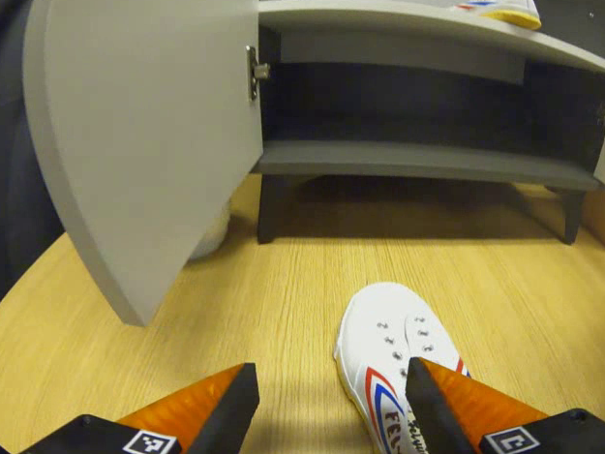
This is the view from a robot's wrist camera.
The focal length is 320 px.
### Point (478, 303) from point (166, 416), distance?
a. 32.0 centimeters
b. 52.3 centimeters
a. 32.0 centimeters

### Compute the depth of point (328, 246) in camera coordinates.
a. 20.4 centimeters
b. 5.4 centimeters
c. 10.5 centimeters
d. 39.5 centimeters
d. 39.5 centimeters

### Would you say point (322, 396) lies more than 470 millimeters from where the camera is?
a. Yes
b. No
b. No

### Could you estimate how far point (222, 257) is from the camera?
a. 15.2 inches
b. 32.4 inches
a. 15.2 inches

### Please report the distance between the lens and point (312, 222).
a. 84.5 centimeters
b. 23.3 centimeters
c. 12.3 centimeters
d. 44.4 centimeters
d. 44.4 centimeters

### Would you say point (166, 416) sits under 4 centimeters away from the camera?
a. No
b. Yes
a. No

